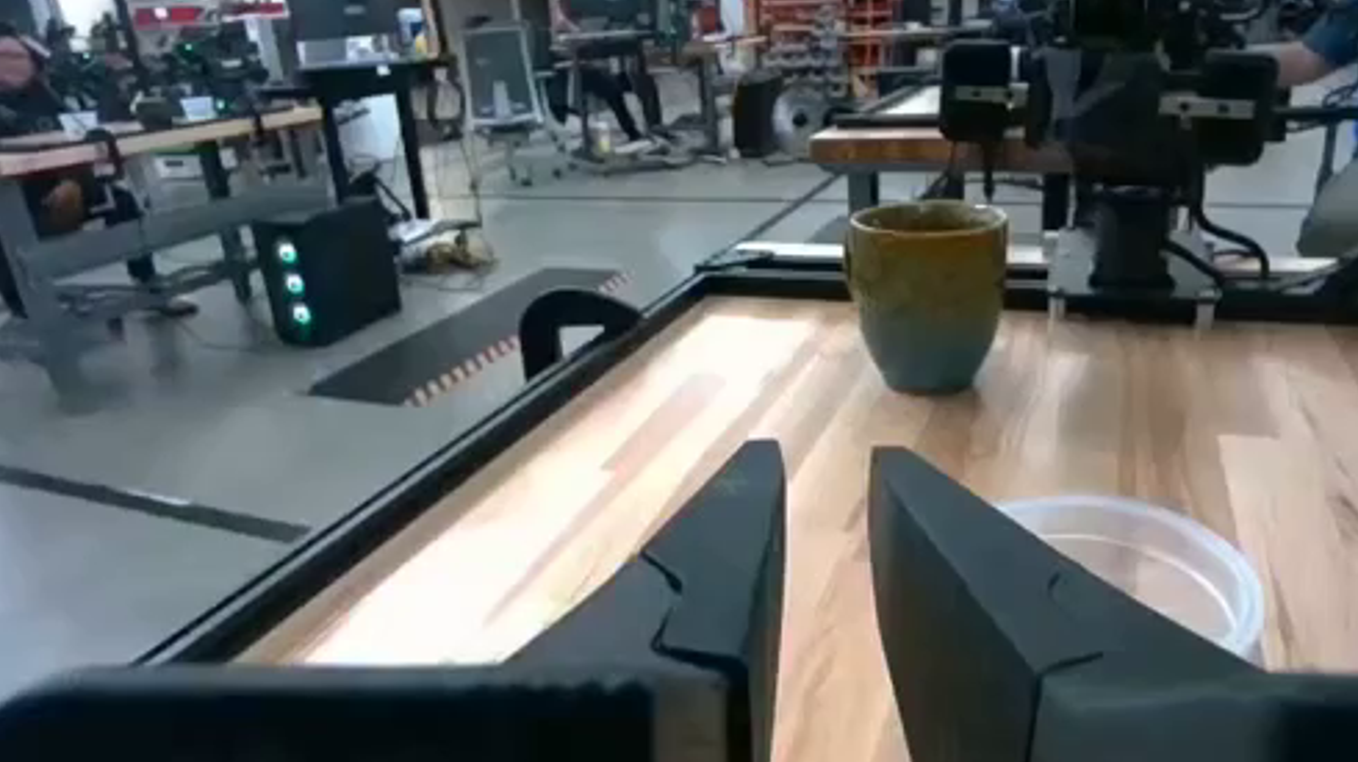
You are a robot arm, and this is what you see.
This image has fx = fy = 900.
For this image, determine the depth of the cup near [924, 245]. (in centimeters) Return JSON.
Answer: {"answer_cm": 63.0}
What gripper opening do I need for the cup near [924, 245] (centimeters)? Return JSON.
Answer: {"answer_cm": 10.8}
